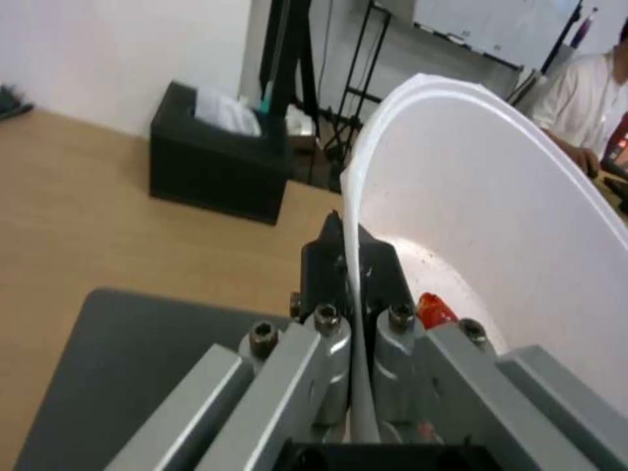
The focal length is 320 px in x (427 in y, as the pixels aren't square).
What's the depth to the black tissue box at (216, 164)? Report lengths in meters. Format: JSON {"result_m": 0.466}
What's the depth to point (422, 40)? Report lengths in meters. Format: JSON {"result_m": 2.653}
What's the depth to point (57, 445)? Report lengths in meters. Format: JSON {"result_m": 0.273}
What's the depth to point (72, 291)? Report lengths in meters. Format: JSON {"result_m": 0.359}
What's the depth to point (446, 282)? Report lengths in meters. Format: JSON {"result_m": 0.228}
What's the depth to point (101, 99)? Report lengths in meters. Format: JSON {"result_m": 0.524}
